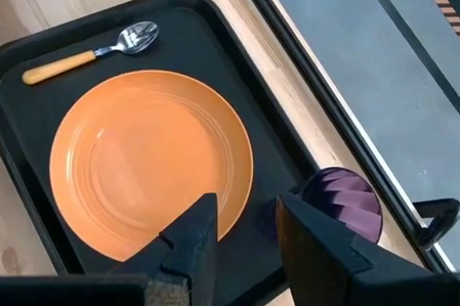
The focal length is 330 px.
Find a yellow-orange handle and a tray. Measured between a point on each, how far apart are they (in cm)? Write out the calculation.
Yellow-orange handle: pixel (36, 75), depth: about 44.0 cm
Tray: pixel (198, 50), depth: about 50.9 cm
Difference across the image: about 21.8 cm
Depth difference = 50.9 - 44.0 = 6.9 cm
Total distance = sqrt(difference across the image^2 + depth difference^2) = sqrt(21.8^2 + 6.9^2) = 22.9 cm
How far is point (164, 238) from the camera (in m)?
0.071
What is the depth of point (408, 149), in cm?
156.9
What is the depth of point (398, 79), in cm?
167.0
